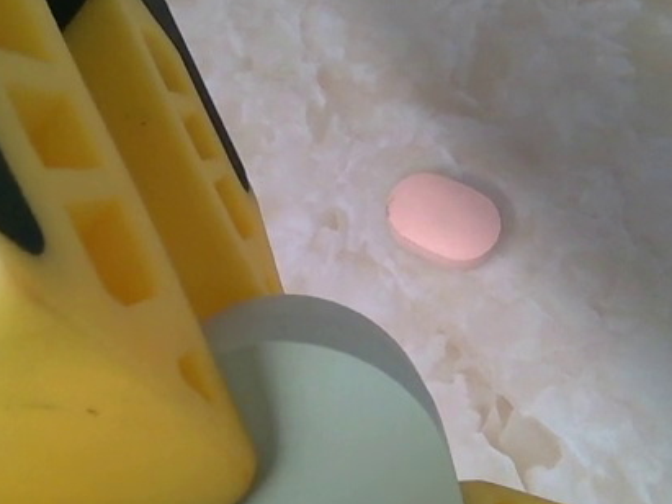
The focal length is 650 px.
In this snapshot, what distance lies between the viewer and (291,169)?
0.375 metres

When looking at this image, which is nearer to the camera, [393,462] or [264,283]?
[393,462]

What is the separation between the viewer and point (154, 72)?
9.2cm

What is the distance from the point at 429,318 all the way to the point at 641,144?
0.152m

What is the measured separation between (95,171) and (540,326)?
0.983 ft

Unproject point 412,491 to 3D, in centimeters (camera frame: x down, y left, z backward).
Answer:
(2.6, -0.8, -6.9)

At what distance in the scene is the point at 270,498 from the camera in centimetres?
6.8

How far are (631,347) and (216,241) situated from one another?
0.936 feet

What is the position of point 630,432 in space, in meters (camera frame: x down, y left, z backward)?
(0.085, -0.139, -0.306)

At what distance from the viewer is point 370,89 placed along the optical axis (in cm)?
38.8

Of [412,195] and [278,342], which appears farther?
[412,195]

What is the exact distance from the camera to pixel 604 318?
0.326 metres

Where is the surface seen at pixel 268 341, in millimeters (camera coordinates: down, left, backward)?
(9, 7, -67)

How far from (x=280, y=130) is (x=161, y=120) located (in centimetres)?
29.9

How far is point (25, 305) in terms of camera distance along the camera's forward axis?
1.71 inches

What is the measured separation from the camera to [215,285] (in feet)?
0.294

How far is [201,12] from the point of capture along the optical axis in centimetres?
42.4

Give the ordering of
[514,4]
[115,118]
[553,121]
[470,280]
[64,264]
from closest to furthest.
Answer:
[64,264] → [115,118] → [470,280] → [553,121] → [514,4]

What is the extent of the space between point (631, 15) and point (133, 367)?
0.413 meters

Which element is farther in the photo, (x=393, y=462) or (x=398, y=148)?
(x=398, y=148)

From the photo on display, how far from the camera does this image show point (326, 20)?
0.410 meters

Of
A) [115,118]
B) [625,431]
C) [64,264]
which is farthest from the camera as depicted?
[625,431]
